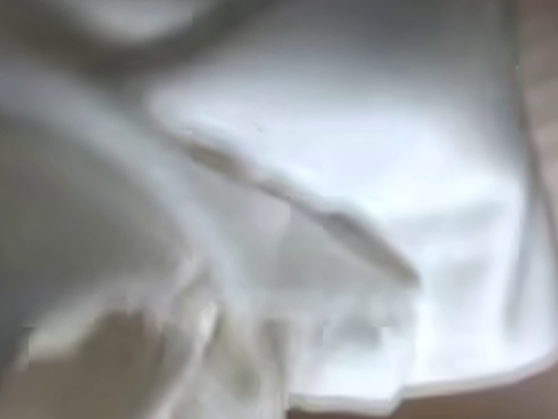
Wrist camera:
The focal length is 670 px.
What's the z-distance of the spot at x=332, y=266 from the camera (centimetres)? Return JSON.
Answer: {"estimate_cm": 17.4}
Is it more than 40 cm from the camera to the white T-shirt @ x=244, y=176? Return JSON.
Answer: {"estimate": false}
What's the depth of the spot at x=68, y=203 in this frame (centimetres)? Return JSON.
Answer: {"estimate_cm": 17.9}
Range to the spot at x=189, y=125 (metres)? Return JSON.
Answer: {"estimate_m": 0.159}
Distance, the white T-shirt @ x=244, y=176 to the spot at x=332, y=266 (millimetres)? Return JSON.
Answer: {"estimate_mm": 33}
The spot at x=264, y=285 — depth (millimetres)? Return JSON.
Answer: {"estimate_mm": 180}
